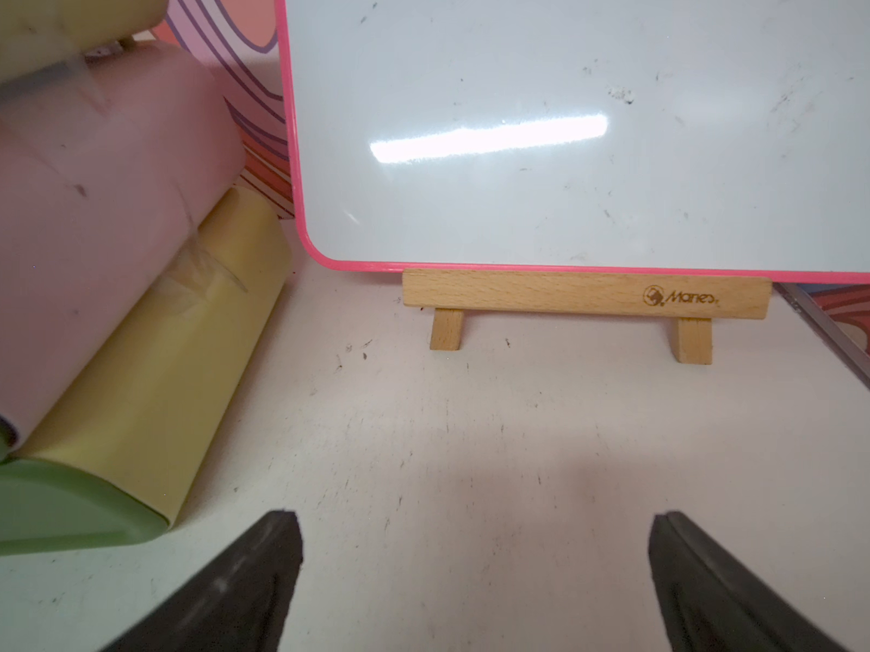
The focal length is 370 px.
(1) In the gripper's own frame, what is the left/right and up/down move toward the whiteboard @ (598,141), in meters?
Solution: Right: 0.061 m, then up: 0.083 m.
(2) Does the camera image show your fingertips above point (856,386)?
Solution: No.
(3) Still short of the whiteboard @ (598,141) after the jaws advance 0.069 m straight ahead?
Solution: Yes.
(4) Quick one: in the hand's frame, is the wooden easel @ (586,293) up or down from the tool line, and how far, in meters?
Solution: Up: 0.010 m.
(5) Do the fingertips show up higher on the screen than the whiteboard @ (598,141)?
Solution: No.
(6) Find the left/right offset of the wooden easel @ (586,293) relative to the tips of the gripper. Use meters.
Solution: Right: 0.057 m.
